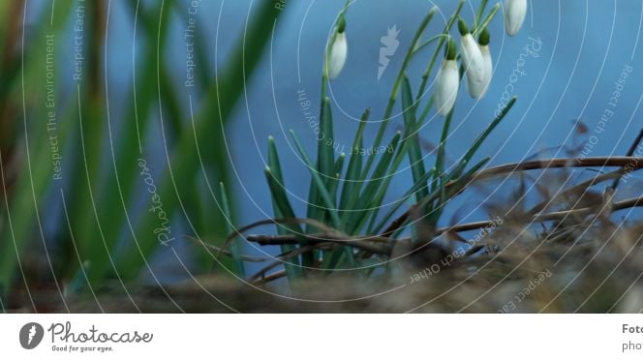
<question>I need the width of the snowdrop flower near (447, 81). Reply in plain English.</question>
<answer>The snowdrop flower near (447, 81) measures 0.8 cm across.</answer>
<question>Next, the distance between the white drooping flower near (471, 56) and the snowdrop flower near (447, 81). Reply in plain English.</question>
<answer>The white drooping flower near (471, 56) and the snowdrop flower near (447, 81) are 1.2 cm apart.</answer>
